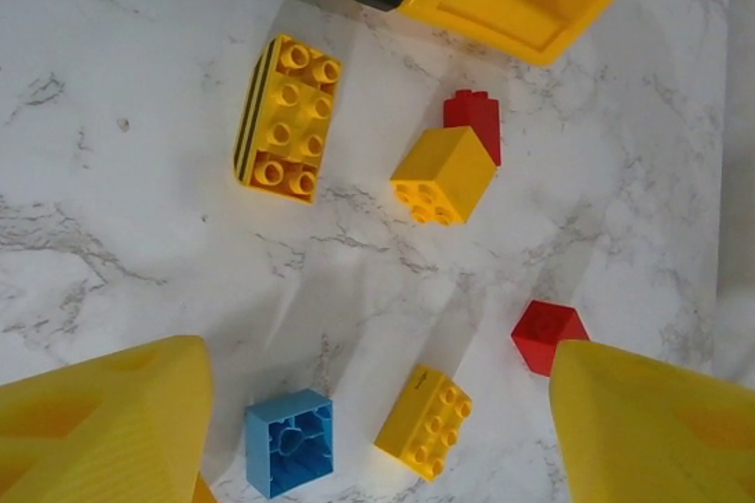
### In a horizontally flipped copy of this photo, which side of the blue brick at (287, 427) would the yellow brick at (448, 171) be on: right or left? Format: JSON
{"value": "left"}

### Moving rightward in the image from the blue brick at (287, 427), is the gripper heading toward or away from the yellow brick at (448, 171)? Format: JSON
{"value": "toward"}

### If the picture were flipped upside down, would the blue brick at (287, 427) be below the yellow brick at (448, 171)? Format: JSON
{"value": "no"}

